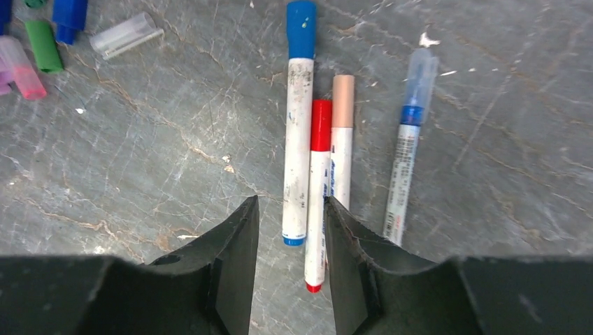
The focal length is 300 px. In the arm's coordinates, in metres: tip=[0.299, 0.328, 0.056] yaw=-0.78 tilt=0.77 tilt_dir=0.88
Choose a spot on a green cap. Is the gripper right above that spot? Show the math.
Green cap: at (40, 33)
Where the gripper would land: (296, 190)
Error right in the picture ≈ -0.164 m
Error up in the picture ≈ 0.096 m
Picture right, in the arm's axes = (cos(yaw), sin(yaw)) = (cos(-0.78), sin(-0.78)) = (0.711, -0.703)
Picture up, in the arm's axes = (-sin(yaw), cos(yaw)) = (0.703, 0.711)
Move = error right · picture right + error up · picture up = -0.164 · (0.711, -0.703) + 0.096 · (0.703, 0.711) = (-0.049, 0.184) m
New position = tip + move = (0.299, 0.328) + (-0.049, 0.184) = (0.250, 0.512) m
Distance to move = √((-0.049)² + 0.184²) = 0.190 m
Lined up (within 0.02 m)? 0.190 ≥ 0.02, so no
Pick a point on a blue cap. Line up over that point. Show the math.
Blue cap: at (305, 29)
Where the gripper would land: (296, 190)
Error right in the picture ≈ 0.005 m
Error up in the picture ≈ 0.091 m
Picture right, in the arm's axes = (cos(yaw), sin(yaw)) = (cos(-0.78), sin(-0.78)) = (0.711, -0.703)
Picture up, in the arm's axes = (-sin(yaw), cos(yaw)) = (0.703, 0.711)
Move = error right · picture right + error up · picture up = 0.005 · (0.711, -0.703) + 0.091 · (0.703, 0.711) = (0.068, 0.061) m
New position = tip + move = (0.299, 0.328) + (0.068, 0.061) = (0.367, 0.389) m
Distance to move = √(0.068² + 0.061²) = 0.091 m
Already lined up (within 0.02 m)? 0.091 ≥ 0.02, so no
